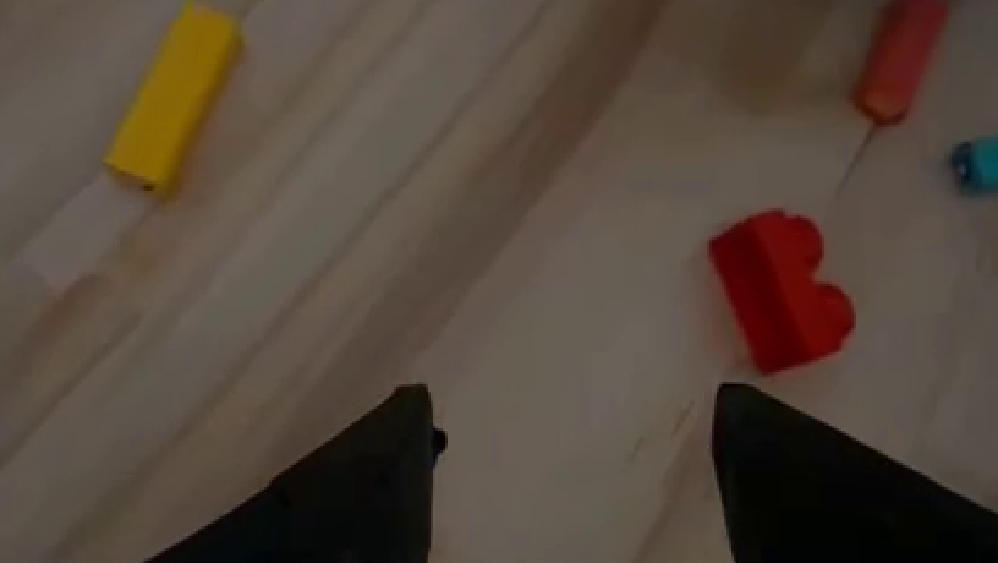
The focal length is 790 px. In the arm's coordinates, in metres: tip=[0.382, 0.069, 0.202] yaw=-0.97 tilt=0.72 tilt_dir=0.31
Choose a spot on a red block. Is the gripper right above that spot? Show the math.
Red block: pixel (791, 309)
Going straight down, the gripper lands at: (408, 515)
Error right in the picture ~ 0.145 m
Error up in the picture ~ 0.079 m
Picture right, in the arm's axes = (cos(yaw), sin(yaw)) = (cos(-0.97), sin(-0.97)) = (0.565, -0.825)
Picture up, in the arm's axes = (-sin(yaw), cos(yaw)) = (0.825, 0.565)
Move = error right * picture right + error up * picture up = 0.145 * (0.565, -0.825) + 0.079 * (0.825, 0.565) = (0.147, -0.075) m
Target = tip + move = (0.382, 0.069) + (0.147, -0.075) = (0.529, -0.006) m
Distance to move = sqrt(0.147**2 + (-0.075)**2) = 0.165 m
Lined up (within 0.02 m)? 0.165 >= 0.02, so no
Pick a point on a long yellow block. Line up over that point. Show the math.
Long yellow block: pixel (204, 42)
Going straight down, the gripper lands at: (408, 515)
Error right in the picture ~ -0.089 m
Error up in the picture ~ 0.174 m
Picture right, in the arm's axes = (cos(yaw), sin(yaw)) = (cos(-0.97), sin(-0.97)) = (0.565, -0.825)
Picture up, in the arm's axes = (-sin(yaw), cos(yaw)) = (0.825, 0.565)
Move = error right * picture right + error up * picture up = -0.089 * (0.565, -0.825) + 0.174 * (0.825, 0.565) = (0.093, 0.172) m
Target = tip + move = (0.382, 0.069) + (0.093, 0.172) = (0.475, 0.241) m
Distance to move = sqrt(0.093**2 + 0.172**2) = 0.196 m
Lined up to begin with (within 0.02 m)? 0.196 >= 0.02, so no
